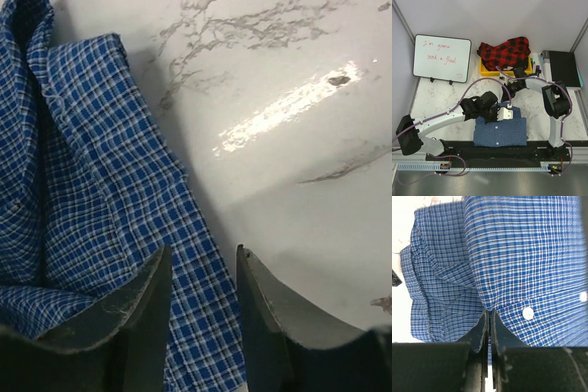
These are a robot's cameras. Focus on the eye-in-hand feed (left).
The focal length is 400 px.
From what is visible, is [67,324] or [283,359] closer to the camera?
[283,359]

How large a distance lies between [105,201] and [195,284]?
5.8 cm

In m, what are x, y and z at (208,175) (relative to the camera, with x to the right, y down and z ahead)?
(0.006, -0.009, 0.178)

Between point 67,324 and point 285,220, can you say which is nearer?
point 67,324

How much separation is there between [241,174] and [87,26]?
0.120 m

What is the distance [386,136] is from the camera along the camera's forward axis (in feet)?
0.454

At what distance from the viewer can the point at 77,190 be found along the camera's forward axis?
0.205 m

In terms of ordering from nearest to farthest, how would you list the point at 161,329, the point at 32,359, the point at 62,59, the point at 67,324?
the point at 32,359, the point at 67,324, the point at 161,329, the point at 62,59

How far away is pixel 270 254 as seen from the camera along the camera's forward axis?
165 mm

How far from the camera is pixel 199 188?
18.1 centimetres

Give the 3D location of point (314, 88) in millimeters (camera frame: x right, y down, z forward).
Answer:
(46, -41, 151)

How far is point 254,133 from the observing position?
0.543 feet

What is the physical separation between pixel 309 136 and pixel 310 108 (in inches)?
0.41

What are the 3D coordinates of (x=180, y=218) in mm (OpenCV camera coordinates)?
(-7, 10, 171)

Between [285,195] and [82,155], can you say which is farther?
[82,155]

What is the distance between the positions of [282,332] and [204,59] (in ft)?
0.444

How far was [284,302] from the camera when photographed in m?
0.092

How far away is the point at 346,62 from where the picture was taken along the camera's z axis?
14.4 cm

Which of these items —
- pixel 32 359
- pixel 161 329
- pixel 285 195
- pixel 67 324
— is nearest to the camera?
pixel 32 359

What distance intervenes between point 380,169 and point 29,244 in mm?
175

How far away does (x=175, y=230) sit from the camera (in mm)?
171

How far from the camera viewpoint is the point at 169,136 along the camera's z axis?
189 mm

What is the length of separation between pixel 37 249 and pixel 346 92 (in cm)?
17.2
